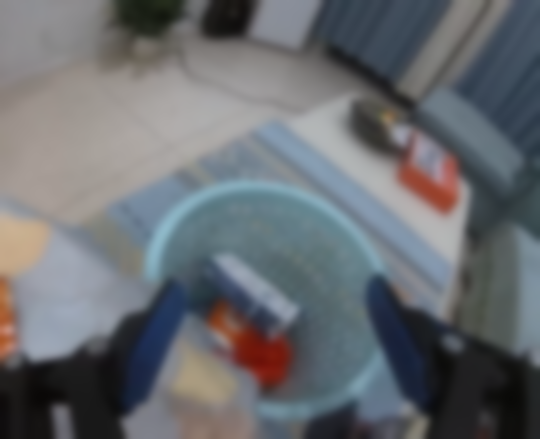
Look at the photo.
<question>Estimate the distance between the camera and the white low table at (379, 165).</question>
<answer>0.974 metres</answer>
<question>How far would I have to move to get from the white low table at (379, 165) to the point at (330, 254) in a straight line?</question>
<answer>0.670 metres</answer>
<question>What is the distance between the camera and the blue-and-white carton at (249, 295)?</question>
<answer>0.380 metres</answer>
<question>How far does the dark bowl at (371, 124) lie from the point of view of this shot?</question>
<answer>0.978 metres</answer>
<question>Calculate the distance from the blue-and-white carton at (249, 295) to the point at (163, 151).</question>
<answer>1.037 metres</answer>
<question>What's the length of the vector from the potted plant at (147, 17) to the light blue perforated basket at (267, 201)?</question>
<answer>1.551 metres</answer>
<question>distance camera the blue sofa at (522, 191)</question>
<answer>1.216 metres</answer>
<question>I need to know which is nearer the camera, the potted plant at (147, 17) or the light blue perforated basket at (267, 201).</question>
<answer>the light blue perforated basket</answer>
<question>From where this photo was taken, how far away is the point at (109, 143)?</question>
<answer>1.173 metres</answer>
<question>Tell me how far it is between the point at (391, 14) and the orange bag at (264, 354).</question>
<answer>2.538 metres</answer>
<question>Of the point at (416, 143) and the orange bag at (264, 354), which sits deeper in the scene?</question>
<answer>the point at (416, 143)</answer>
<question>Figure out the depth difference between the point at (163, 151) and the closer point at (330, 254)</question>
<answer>0.842 metres</answer>
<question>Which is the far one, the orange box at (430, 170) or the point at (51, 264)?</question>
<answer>the orange box at (430, 170)</answer>
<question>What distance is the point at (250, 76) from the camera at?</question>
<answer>1.873 metres</answer>
